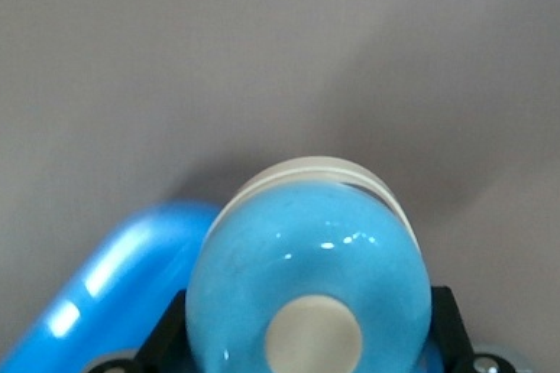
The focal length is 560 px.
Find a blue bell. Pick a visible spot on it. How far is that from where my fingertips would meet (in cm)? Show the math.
Where the fingertips would meet: at (313, 311), depth ≈ 16.4 cm
Blue bell: at (314, 315), depth ≈ 11.3 cm
Ahead = object depth − fingertip depth = 11.3 − 16.4 = -5.1 cm
Right of the fingertips ≈ 0.4 cm
Down from the fingertips ≈ -1.7 cm
Total distance = √(ahead² + right² + down²) = √((-5.1)² + 0.4² + (-1.7)²) = 5.4 cm
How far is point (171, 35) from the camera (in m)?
0.218
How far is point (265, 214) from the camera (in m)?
0.122
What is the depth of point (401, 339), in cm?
12.0
